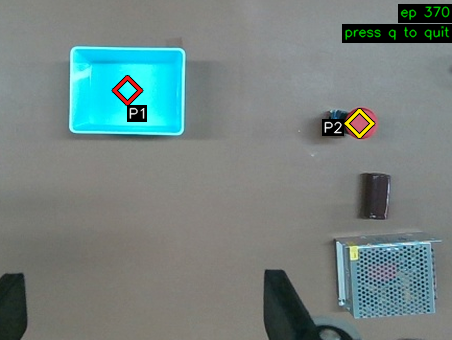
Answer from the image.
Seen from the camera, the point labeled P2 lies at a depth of 50.1 cm.
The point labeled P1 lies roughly 43.2 cm from the fingertips.
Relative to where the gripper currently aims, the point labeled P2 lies 24.2 cm right and 3.7 cm up.
